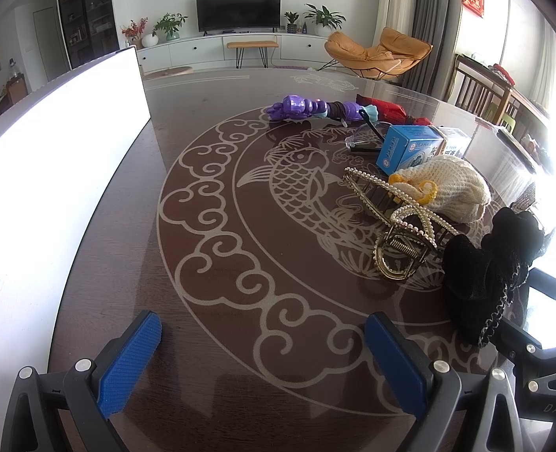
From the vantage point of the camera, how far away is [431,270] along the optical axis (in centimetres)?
13.6

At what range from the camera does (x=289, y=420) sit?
82 mm

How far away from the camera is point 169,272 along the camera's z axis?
125 millimetres

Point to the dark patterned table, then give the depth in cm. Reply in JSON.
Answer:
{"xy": [228, 271], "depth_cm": 12.9}

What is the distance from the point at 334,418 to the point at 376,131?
0.724ft

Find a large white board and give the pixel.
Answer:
(31, 176)

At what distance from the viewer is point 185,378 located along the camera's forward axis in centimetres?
9.0

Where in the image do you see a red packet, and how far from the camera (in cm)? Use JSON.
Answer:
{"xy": [382, 107], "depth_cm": 25.1}

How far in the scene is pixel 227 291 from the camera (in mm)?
121

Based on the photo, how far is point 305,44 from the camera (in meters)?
2.06

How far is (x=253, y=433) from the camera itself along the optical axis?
0.251 feet

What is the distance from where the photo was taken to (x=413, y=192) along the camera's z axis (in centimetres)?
14.3

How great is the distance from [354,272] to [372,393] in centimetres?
6.9

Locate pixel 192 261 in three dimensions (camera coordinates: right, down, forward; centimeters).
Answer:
(-4.9, 2.0, 13.1)

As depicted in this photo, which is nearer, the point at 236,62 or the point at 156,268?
the point at 156,268

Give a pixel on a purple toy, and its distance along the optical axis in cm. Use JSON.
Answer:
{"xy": [307, 109], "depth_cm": 20.9}

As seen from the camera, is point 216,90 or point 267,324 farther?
point 216,90

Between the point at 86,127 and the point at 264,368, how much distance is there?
206 millimetres

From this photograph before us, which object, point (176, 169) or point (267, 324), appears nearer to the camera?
point (267, 324)

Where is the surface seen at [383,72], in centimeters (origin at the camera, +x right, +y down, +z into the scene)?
(79.6, -115.3, 141.9)

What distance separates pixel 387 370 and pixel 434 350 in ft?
0.17

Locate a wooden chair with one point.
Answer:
[484,90]
